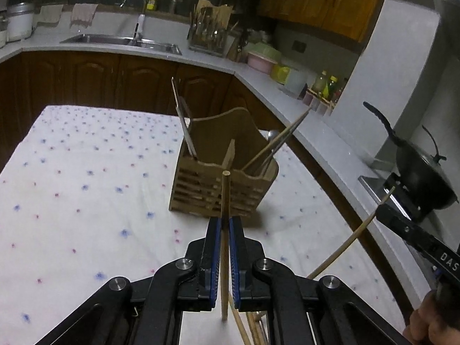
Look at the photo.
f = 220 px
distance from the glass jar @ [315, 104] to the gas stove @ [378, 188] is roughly 66 centimeters
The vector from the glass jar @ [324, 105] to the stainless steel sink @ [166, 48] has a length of 108 centimeters.
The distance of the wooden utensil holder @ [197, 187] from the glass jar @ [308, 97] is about 105 centimeters.
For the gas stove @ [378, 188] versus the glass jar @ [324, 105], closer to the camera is the gas stove.
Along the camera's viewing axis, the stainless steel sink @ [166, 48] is 129 centimeters out.
